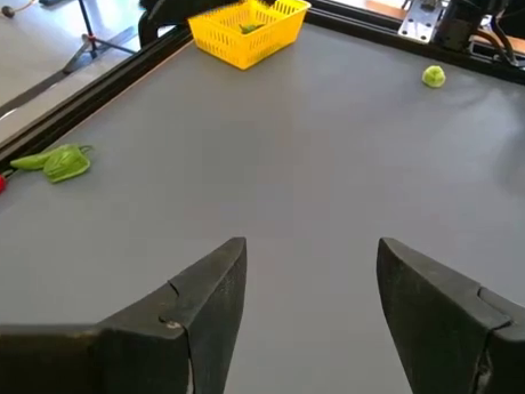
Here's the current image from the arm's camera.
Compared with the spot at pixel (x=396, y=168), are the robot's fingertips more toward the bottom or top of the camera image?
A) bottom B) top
A
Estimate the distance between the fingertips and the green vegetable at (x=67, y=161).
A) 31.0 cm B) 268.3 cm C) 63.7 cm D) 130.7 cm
A
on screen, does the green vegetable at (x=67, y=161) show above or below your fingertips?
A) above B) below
A
